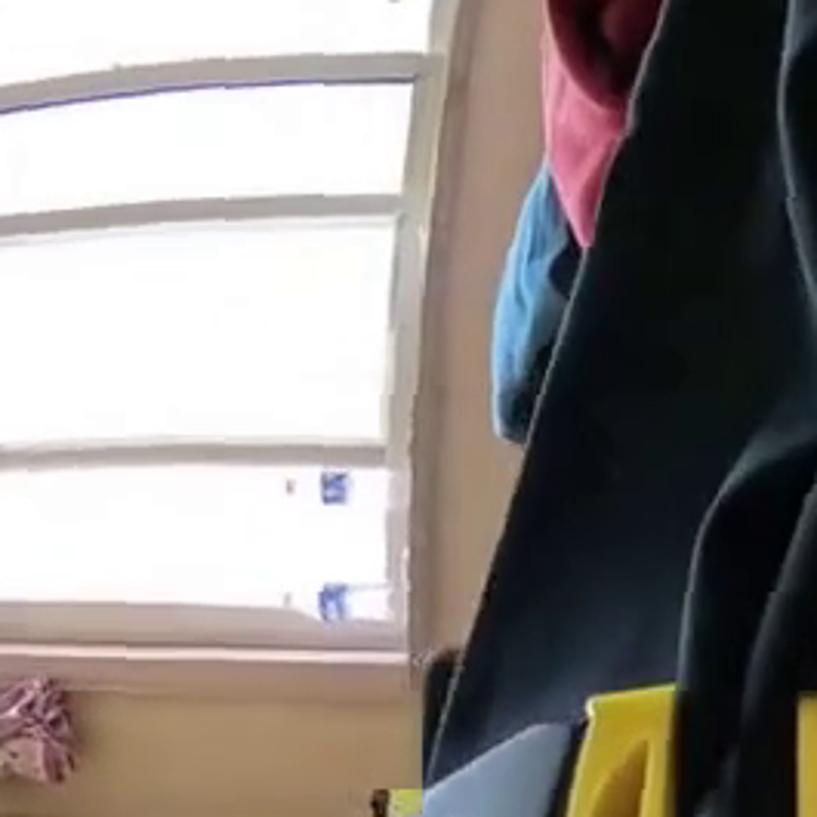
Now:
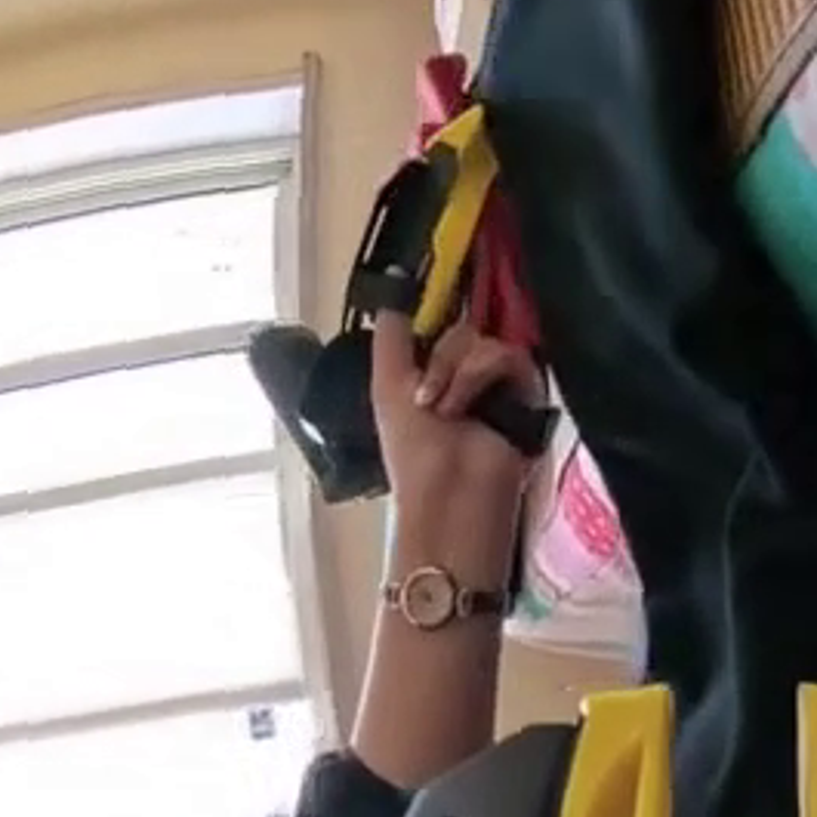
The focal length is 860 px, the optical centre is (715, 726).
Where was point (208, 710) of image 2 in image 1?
[279, 462]
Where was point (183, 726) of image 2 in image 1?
[251, 474]
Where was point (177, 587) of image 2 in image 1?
[271, 324]
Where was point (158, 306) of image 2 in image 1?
[302, 24]
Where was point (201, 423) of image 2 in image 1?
[326, 157]
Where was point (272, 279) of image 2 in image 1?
[430, 11]
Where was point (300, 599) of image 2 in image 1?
[399, 362]
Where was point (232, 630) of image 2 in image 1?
[320, 383]
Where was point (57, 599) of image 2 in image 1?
[141, 320]
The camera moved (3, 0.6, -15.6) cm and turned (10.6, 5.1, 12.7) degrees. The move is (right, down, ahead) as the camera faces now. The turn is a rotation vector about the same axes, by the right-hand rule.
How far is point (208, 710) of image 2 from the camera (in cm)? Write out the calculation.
Match in image 1: (279, 462)
Lens distortion: too large to triangulate
Depth: about 159.4 cm
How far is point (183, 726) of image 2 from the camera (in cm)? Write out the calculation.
Match in image 1: (251, 474)
Lens distortion: too large to triangulate
Depth: about 158.6 cm
